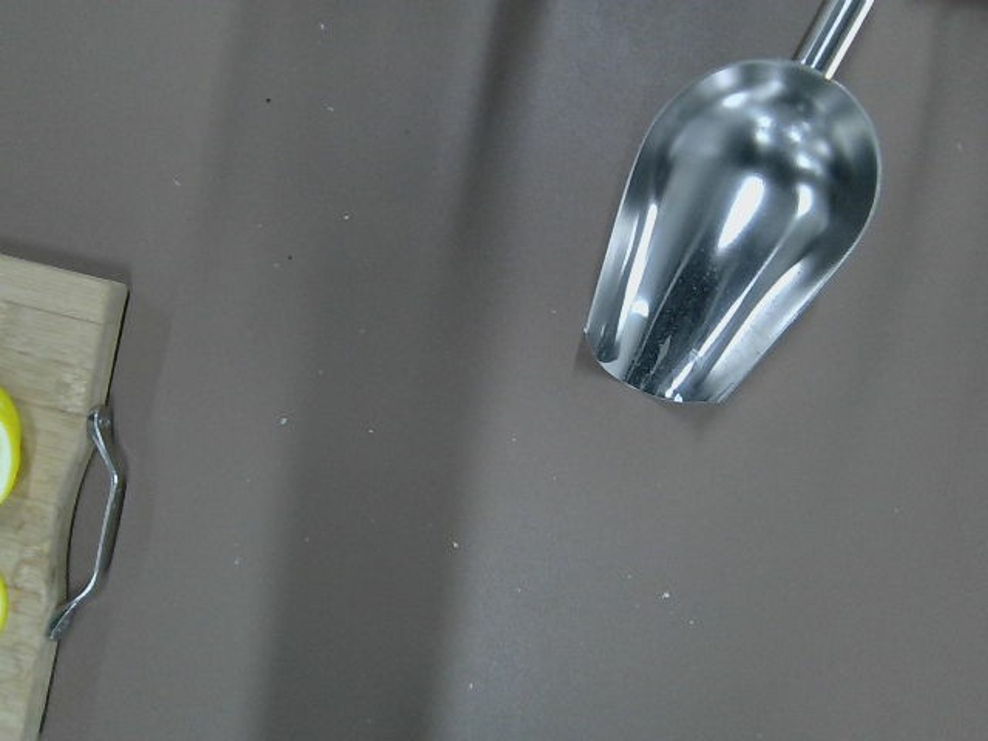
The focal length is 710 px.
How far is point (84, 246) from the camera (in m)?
0.35
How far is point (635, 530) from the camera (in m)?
0.34
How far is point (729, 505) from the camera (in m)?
0.34
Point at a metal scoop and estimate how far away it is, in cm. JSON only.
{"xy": [752, 186], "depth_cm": 30.3}
